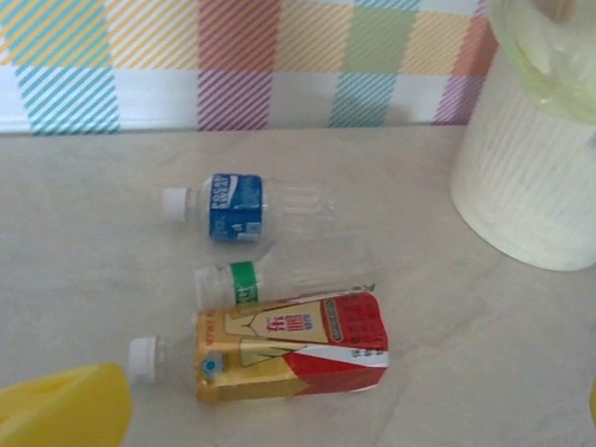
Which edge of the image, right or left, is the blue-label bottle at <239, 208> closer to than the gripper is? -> left
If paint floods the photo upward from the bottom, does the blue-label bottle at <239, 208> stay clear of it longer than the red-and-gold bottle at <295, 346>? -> yes
